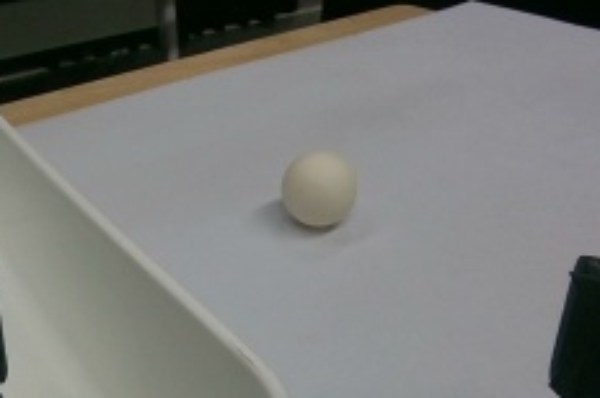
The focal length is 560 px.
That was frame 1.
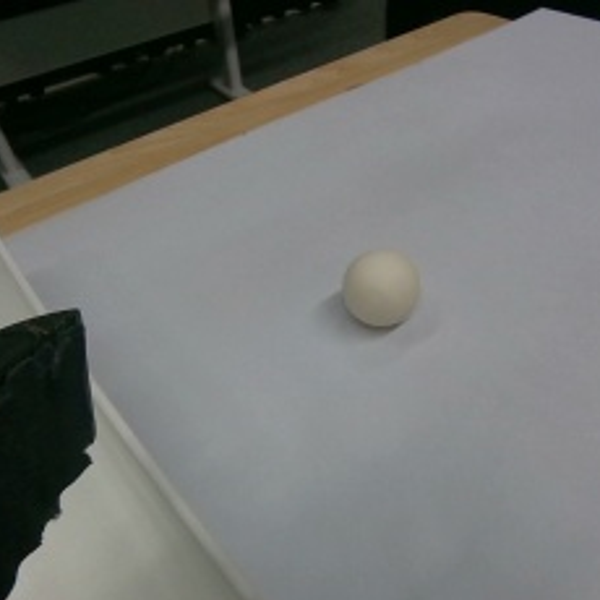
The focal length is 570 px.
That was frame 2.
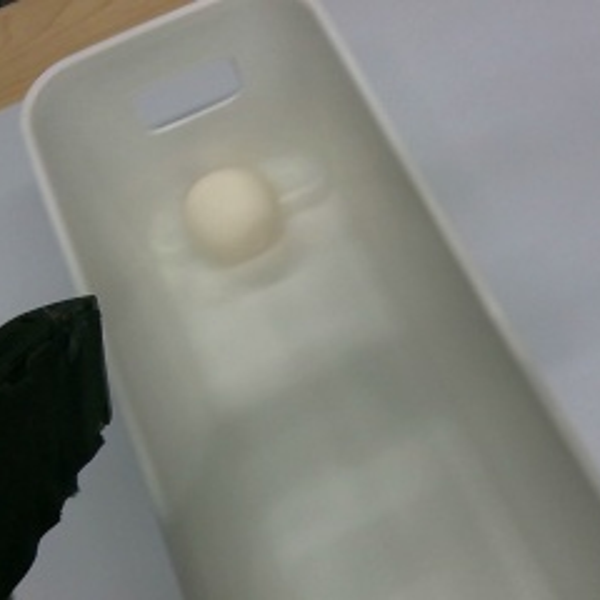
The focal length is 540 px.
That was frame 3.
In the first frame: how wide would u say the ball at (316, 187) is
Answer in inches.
1.5 inches.
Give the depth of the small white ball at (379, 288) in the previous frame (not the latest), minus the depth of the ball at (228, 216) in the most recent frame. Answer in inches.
1.5 inches.
